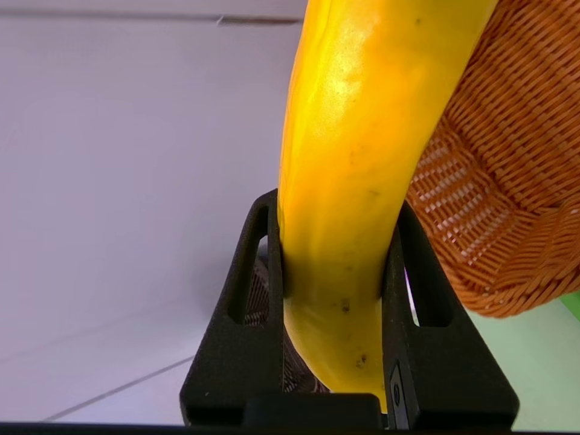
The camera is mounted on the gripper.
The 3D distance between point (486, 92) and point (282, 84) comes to 15 cm.
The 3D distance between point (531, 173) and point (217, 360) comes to 29 cm.
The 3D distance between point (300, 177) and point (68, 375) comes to 64 cm.
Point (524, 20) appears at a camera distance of 26 cm.
